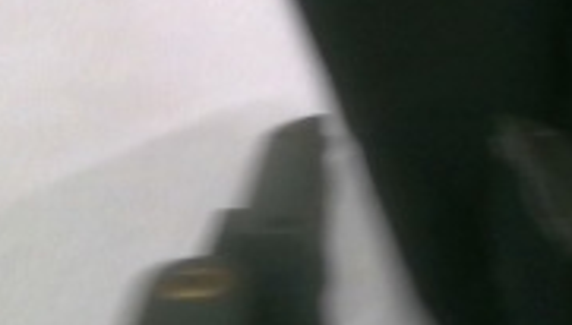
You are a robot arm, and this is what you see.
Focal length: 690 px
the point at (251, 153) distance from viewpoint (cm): 11
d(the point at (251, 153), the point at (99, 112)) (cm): 3
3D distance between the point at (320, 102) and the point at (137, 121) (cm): 3
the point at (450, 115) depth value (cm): 11
